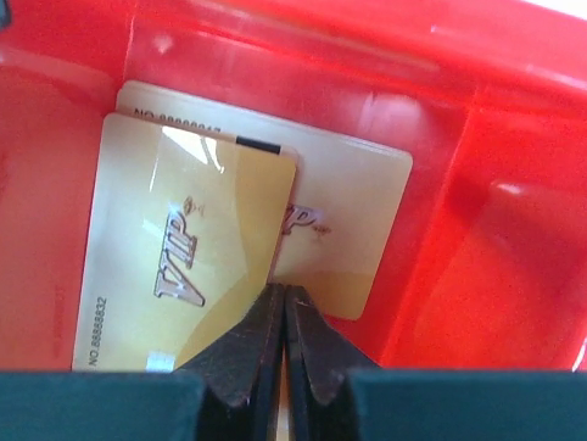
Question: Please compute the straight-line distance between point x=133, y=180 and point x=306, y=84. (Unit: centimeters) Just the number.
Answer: 5.7

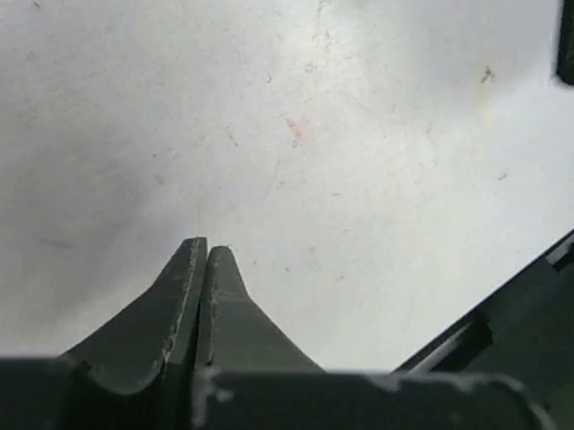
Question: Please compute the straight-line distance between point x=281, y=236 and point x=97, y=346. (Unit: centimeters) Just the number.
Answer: 13.7

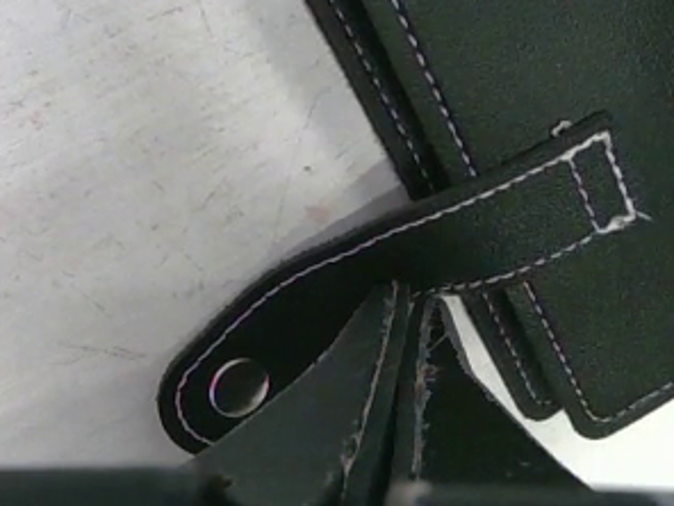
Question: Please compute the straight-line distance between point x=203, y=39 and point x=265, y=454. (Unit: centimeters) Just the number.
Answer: 6.7

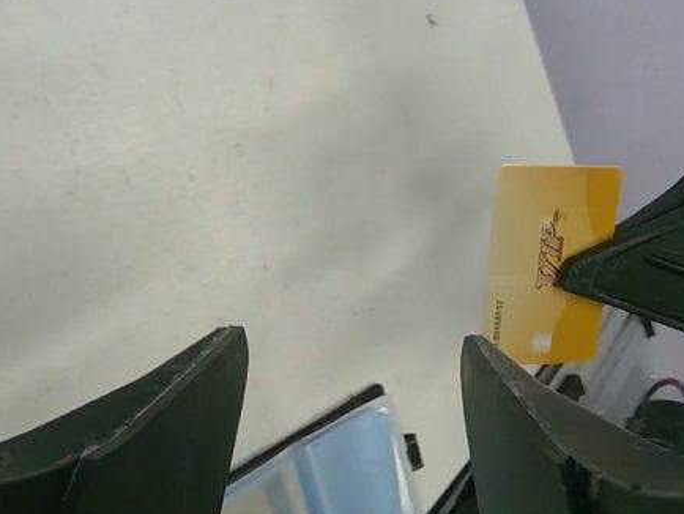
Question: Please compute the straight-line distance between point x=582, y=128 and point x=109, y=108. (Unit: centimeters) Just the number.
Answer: 53.9

